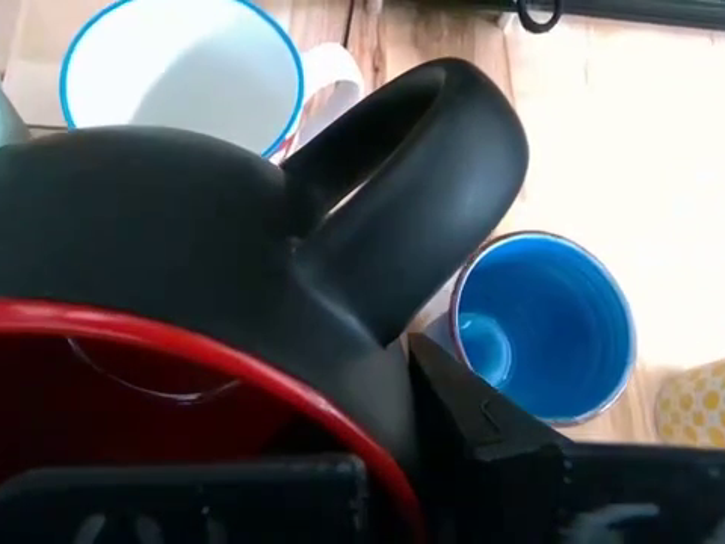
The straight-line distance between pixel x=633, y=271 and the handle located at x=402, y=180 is 0.341m.
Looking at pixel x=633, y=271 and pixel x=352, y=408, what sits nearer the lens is pixel x=352, y=408.
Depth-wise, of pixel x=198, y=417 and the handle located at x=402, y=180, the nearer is the handle located at x=402, y=180.
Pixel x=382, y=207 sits 0.066m from the camera.
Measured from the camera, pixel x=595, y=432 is 0.315m away.
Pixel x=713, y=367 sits 0.290m from the camera.
